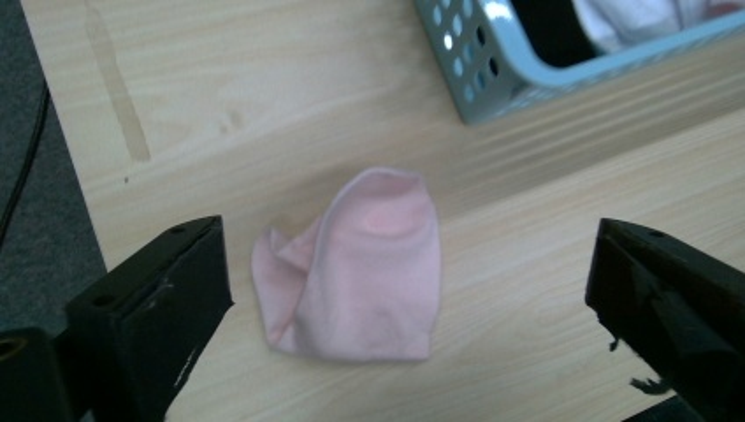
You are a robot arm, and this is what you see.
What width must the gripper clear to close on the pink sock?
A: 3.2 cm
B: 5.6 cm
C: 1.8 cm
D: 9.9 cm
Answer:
D
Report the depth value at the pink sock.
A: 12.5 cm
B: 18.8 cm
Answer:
B
